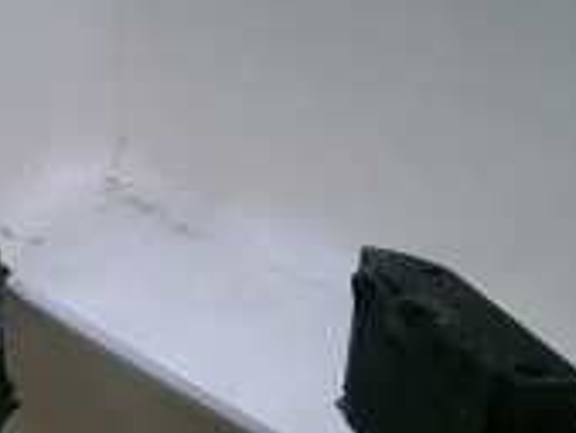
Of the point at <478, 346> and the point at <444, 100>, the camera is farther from the point at <444, 100>.
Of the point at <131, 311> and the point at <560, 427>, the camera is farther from the point at <131, 311>.
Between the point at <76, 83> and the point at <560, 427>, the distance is 10.3 inches.
